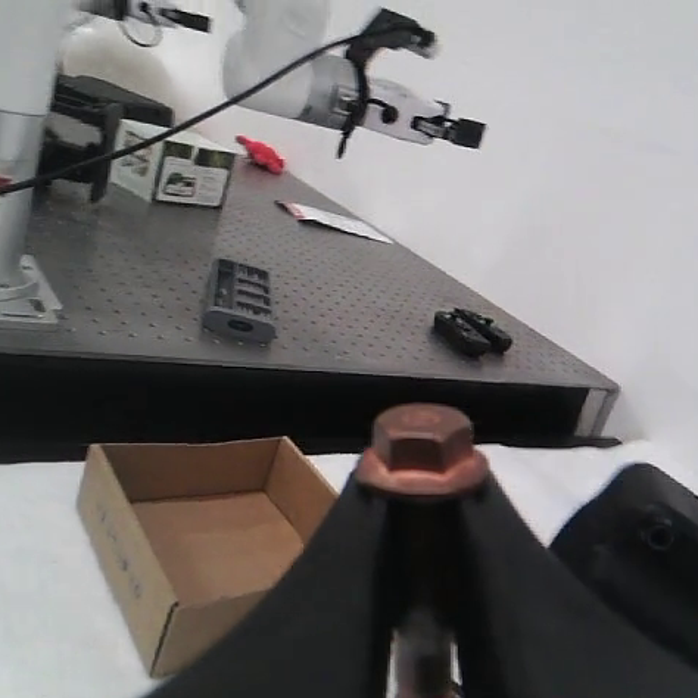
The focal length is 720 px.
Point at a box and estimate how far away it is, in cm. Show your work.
Location: (192, 547)
Edge pixels: (102, 574), (321, 475)
Size in the image = sqrt((321 - 102)^2 + (574 - 475)^2) = 240 px
Actual size ≈ 15.8 cm
Distance from the camera = focal length * actual size / size in the image = 720 * 15.8 / 240 = 47.4 cm
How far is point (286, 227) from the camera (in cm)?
121.1
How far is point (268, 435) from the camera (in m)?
0.70
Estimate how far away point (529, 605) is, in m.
0.08
